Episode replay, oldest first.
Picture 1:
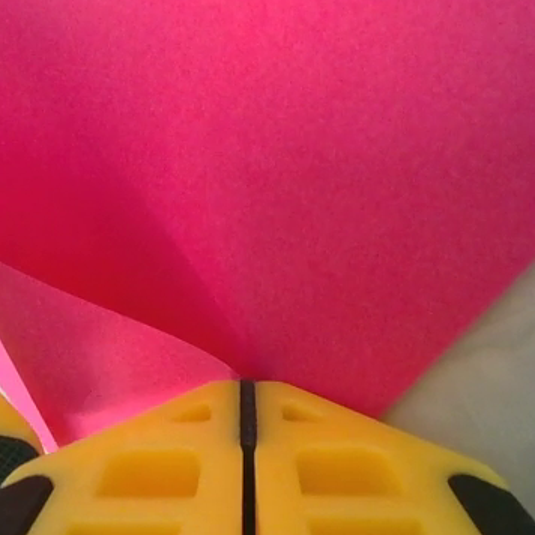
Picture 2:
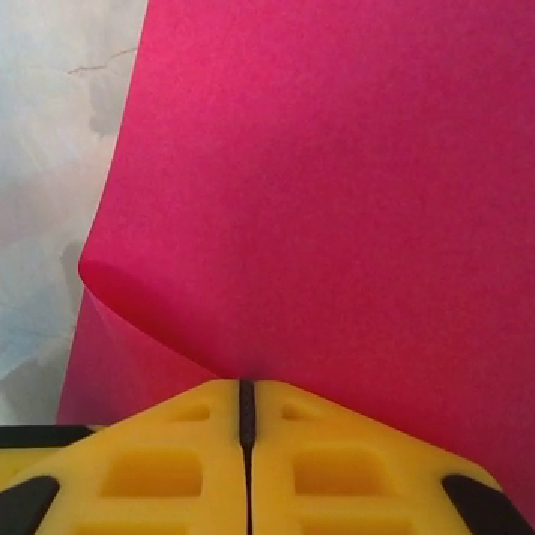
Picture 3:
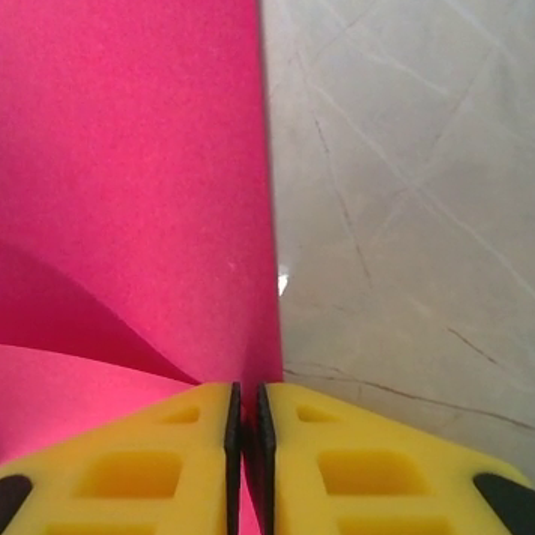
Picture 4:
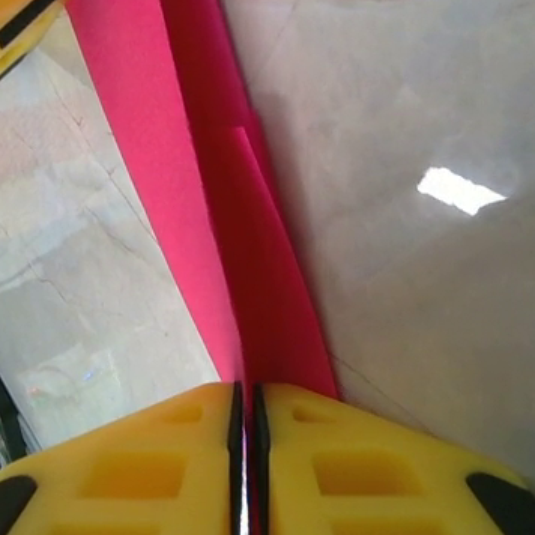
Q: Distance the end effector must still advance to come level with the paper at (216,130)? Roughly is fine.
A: 7 mm
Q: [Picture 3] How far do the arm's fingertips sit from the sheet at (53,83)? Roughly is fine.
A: 63 mm
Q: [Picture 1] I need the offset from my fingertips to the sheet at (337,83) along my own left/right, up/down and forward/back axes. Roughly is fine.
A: Right by 9 mm / up by 54 mm / back by 4 mm
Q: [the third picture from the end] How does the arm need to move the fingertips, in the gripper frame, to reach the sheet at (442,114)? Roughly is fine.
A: Right by 18 mm / up by 54 mm / back by 13 mm
